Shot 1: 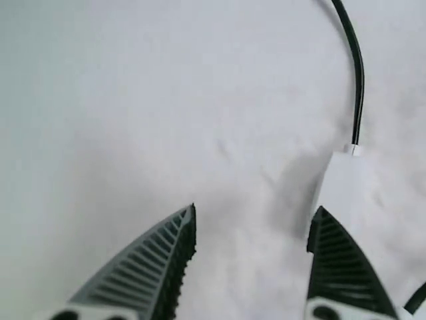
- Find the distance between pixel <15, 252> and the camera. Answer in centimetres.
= 22.0
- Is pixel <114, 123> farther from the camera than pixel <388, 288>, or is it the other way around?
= pixel <114, 123>
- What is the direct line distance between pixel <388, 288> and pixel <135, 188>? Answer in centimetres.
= 15.2
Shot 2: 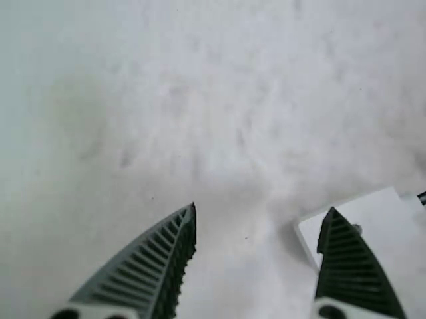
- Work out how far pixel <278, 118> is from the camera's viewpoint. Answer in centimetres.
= 15.3
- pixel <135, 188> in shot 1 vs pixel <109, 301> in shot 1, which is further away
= pixel <135, 188> in shot 1
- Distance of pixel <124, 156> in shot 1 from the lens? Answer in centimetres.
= 19.8
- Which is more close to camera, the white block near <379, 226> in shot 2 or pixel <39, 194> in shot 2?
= white block near <379, 226> in shot 2
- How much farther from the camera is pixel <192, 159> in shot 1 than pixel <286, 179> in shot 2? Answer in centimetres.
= 3.5
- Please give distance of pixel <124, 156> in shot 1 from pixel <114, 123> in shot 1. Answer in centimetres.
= 2.3
